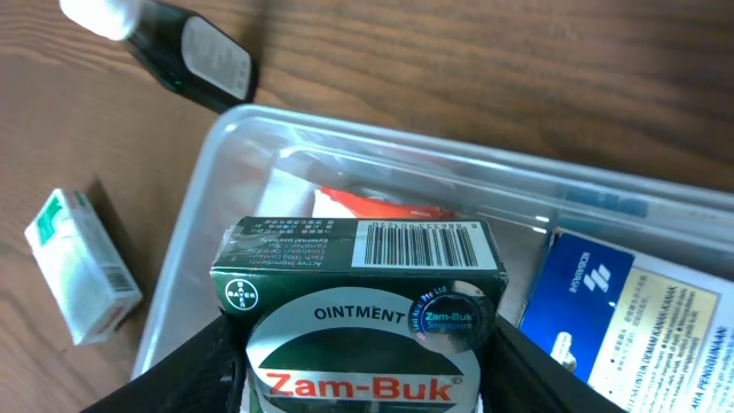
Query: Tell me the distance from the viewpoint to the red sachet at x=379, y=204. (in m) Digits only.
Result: 0.187
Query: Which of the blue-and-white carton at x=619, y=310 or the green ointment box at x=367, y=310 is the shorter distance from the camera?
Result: green ointment box
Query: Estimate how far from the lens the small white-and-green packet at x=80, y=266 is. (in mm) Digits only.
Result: 274
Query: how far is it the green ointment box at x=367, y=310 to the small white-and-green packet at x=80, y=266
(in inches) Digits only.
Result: 11.5
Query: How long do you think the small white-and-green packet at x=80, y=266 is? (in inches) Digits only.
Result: 4.9
